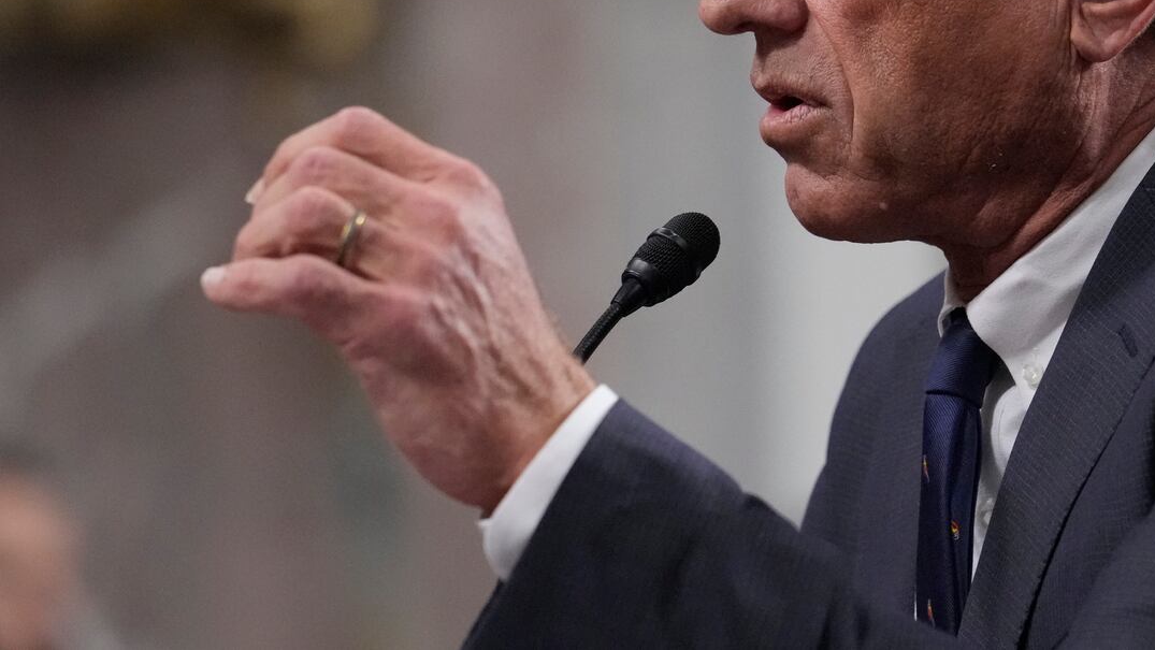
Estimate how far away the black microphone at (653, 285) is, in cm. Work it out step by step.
Edges: (573, 350), (720, 240)
Actual size across the view ≈ 6.4 cm
Size in pixels = √((720 − 573)² + (350 − 240)²) = 184 px
Focal length ≈ 11990 px
Distance from the camera = focal length × actual size / size in pixels = 11990 × 6.4 / 184 = 417.0 cm
